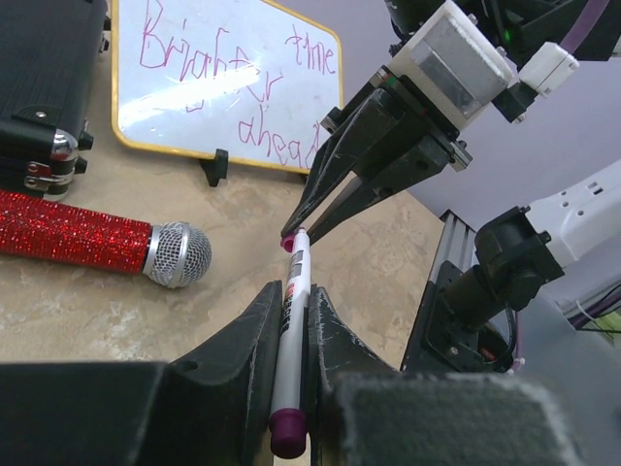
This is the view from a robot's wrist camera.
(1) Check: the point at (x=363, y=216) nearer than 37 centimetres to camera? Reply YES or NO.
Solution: NO.
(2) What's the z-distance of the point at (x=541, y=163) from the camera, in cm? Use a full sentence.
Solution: The depth of the point at (x=541, y=163) is 64.7 centimetres.
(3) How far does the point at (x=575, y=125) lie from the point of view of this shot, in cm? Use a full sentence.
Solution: Measured from the camera, the point at (x=575, y=125) is 60.4 centimetres away.
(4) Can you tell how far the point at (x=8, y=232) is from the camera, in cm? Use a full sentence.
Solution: The point at (x=8, y=232) lies at roughly 22.9 centimetres from the camera.
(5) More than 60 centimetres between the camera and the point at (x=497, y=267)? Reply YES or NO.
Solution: NO.
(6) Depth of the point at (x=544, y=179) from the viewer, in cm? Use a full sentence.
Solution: The camera sees the point at (x=544, y=179) at a depth of 65.4 centimetres.
